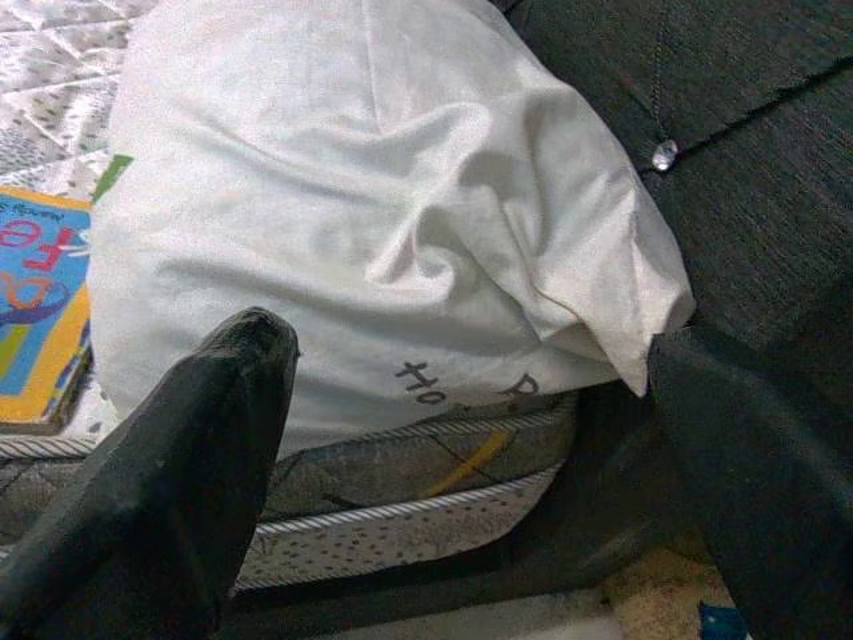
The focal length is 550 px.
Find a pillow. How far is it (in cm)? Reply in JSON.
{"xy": [388, 215], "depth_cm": 27.3}
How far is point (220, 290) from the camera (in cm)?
26.5
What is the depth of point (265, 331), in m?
0.092
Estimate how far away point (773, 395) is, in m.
0.071
